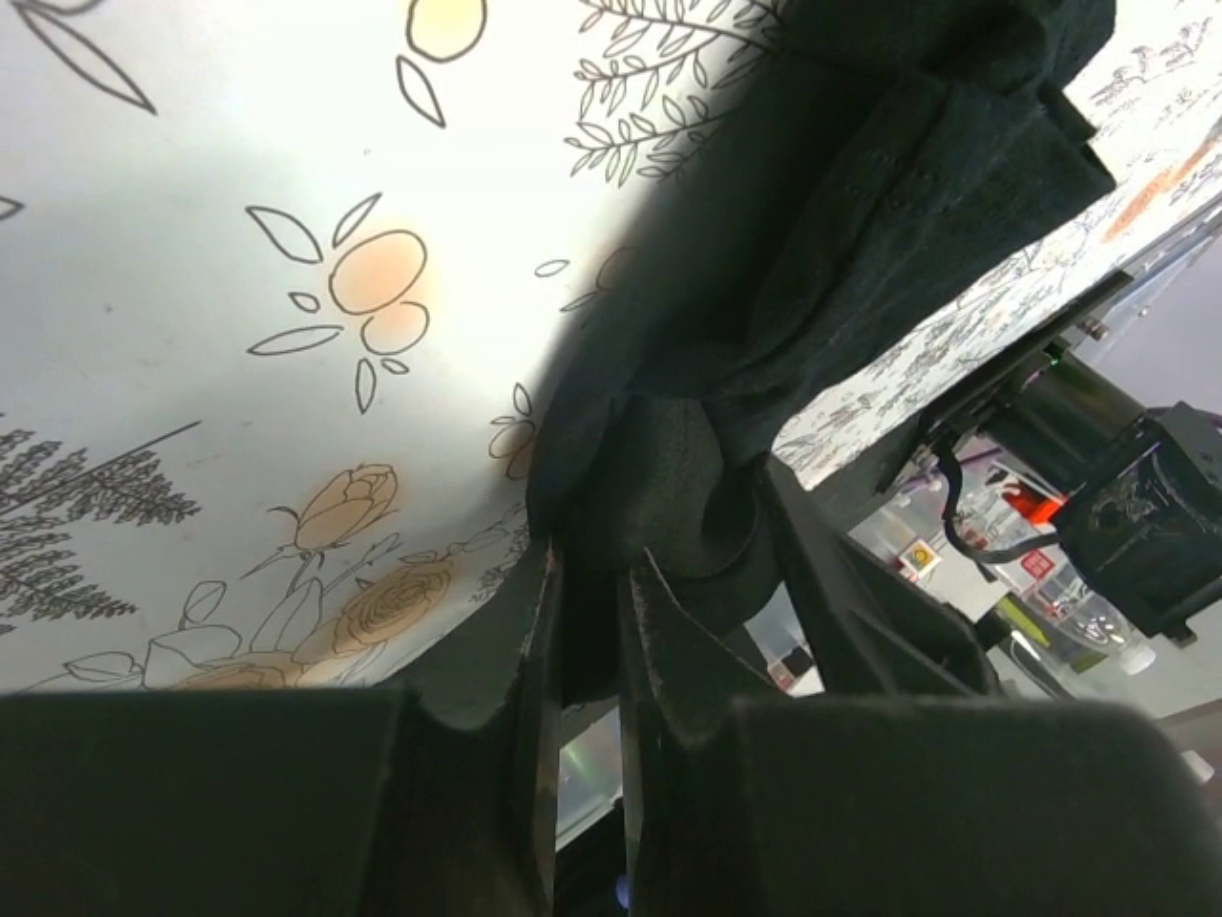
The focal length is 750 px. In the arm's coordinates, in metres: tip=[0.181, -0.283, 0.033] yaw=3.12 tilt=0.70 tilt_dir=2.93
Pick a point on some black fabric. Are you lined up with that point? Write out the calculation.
Black fabric: at (905, 148)
Going straight down, the gripper lands at: (533, 493)
Error right in the image ≈ 0.058 m
Error up in the image ≈ 0.068 m
Image right, in the arm's axes = (cos(yaw), sin(yaw)) = (cos(3.12), sin(3.12)) = (-1.000, 0.022)
Image up, in the arm's axes = (-sin(yaw), cos(yaw)) = (-0.022, -1.000)
Move = error right × image right + error up × image up = 0.058 × (-1.000, 0.022) + 0.068 × (-0.022, -1.000) = (-0.059, -0.067) m
Goal = tip + move = (0.181, -0.283) + (-0.059, -0.067) = (0.122, -0.350) m
Distance to move = √((-0.059)² + (-0.067)²) = 0.089 m
Lined up (within 0.02 m)? 0.089 ≥ 0.02, so no
